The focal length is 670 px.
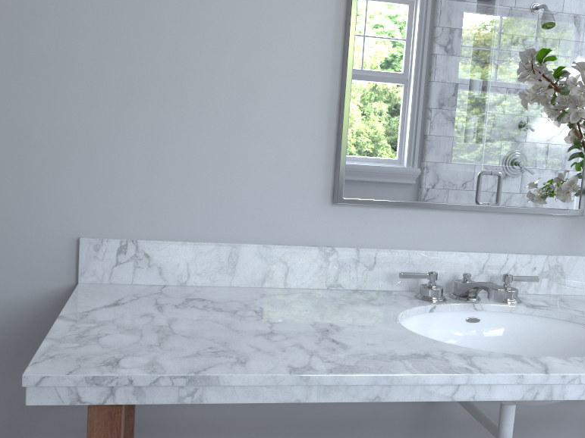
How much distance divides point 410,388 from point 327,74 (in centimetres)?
85

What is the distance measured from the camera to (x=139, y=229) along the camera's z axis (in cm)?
164

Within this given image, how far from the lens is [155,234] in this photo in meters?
1.65

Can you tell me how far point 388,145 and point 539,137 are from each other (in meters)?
0.42

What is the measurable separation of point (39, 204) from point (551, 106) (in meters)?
1.32

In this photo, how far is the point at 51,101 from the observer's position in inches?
61.8

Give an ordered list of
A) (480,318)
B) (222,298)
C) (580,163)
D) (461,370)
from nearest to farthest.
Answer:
(461,370)
(222,298)
(480,318)
(580,163)

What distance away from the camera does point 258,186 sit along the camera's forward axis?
1679mm

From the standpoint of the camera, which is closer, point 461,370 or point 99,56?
point 461,370

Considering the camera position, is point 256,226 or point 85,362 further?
point 256,226

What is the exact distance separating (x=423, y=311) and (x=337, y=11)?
30.0 inches

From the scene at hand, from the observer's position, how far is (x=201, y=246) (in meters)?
1.65

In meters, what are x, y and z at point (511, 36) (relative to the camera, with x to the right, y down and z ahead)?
(0.56, -0.47, 1.72)

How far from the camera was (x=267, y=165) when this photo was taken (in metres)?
1.68

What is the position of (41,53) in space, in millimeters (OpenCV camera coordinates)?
(-576, -381, 1551)

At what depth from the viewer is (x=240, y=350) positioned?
119 centimetres

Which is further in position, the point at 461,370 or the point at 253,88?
the point at 253,88

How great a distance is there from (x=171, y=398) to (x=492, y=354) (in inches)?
23.6

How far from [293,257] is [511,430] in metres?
0.65

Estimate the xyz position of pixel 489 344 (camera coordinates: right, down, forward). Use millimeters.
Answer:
(493, 313, 1674)

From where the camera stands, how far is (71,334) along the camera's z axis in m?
1.22

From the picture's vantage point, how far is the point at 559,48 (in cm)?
174

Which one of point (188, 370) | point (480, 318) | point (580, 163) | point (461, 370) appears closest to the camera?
point (188, 370)
